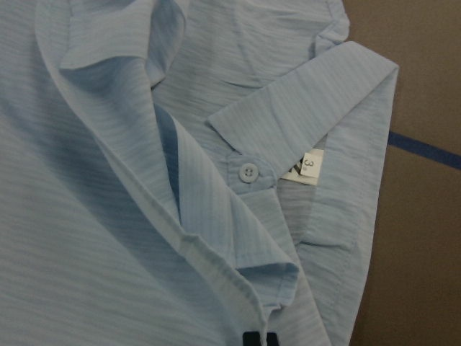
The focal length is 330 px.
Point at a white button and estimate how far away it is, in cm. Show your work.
Pixel: (248, 173)
Edges: (239, 173), (258, 173)
Apparent size = 258 − 239 = 19 px
Actual size ≈ 1.2 cm
Distance from the camera = focal length × actual size / apparent size = 330 × 1.2 / 19 = 20.8 cm
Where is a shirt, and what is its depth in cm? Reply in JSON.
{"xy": [157, 118], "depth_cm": 21.3}
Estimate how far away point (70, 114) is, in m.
0.214
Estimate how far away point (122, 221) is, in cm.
20.1
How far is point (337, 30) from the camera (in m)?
0.244
